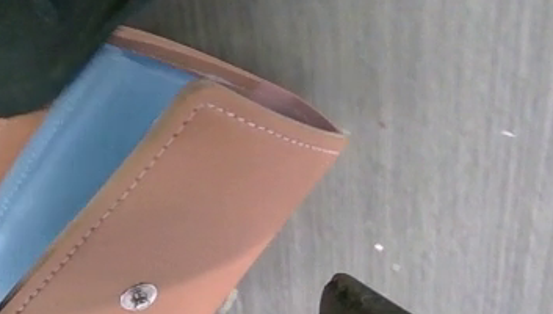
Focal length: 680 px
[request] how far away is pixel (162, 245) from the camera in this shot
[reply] From the look of it, pixel (162, 245) is 14.3 centimeters from the camera.
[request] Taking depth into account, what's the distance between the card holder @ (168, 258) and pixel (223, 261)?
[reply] The actual distance between the card holder @ (168, 258) and pixel (223, 261) is close to 1.4 centimeters.
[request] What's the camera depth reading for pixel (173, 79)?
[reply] The z-distance from the camera to pixel (173, 79) is 14.6 centimeters.
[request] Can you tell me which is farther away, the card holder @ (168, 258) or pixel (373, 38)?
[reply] Depth comparison of the card holder @ (168, 258) and pixel (373, 38): the farther is pixel (373, 38).
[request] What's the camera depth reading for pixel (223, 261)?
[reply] From the lens, pixel (223, 261) is about 15.4 centimeters away.
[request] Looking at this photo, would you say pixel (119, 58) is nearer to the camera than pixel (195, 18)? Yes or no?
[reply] yes
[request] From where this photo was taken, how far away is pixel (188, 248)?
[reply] The camera is separated from pixel (188, 248) by 14.7 centimeters.
